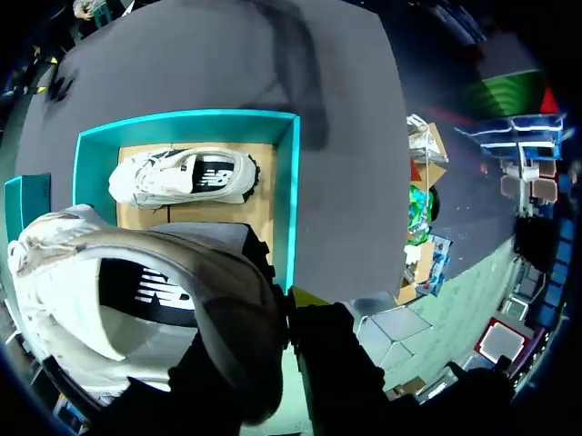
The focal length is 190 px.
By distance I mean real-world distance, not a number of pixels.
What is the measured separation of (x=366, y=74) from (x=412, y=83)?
63.83 inches

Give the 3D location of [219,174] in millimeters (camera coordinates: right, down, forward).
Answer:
(-104, -69, 297)

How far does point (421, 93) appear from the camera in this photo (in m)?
1.227

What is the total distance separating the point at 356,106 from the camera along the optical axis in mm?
370

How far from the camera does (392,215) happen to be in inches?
16.69

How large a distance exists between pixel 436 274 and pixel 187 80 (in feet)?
5.866

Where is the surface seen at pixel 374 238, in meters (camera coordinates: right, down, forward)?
(0.216, 0.050, 0.422)

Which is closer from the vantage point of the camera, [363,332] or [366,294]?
[366,294]

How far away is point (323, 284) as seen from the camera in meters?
0.413

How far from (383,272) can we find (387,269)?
0.055 ft

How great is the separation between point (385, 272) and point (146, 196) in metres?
0.551

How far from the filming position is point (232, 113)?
0.206 m

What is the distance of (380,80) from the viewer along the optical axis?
0.369 metres

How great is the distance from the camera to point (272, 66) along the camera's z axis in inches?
12.88

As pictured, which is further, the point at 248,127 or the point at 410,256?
the point at 410,256

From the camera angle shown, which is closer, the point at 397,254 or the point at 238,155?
the point at 238,155

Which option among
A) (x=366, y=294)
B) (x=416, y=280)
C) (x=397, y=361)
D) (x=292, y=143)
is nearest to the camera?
(x=292, y=143)

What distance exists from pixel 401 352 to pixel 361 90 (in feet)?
5.117

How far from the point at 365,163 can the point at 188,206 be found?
381 mm

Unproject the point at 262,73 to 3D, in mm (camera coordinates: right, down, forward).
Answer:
(-45, -310, 327)

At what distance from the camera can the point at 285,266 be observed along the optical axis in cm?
24.9

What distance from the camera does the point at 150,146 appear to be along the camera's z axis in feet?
0.997

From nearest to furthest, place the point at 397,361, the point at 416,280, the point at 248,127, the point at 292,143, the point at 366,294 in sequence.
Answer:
the point at 292,143
the point at 248,127
the point at 366,294
the point at 397,361
the point at 416,280
